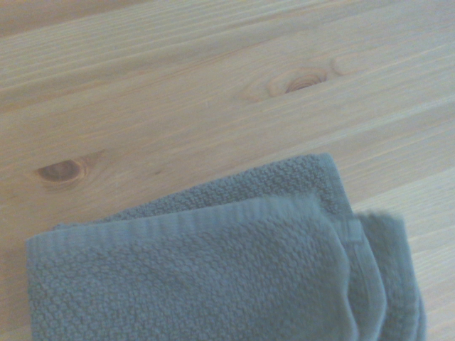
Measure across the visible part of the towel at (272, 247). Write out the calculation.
True size ≈ 23.2 cm
Edge pixels: (27, 247), (408, 247)
Size in the image = 408 − 27 = 381 px
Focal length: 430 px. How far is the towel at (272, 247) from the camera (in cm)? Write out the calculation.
Distance = focal length × true size / size in the image = 430 × 23.2 / 381 = 26.2 cm
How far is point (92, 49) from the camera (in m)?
0.31
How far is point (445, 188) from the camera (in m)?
0.30
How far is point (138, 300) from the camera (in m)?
0.24
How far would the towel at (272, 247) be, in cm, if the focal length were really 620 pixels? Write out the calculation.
Distance = focal length × true size / size in the image = 620 × 23.2 / 381 = 37.8 cm
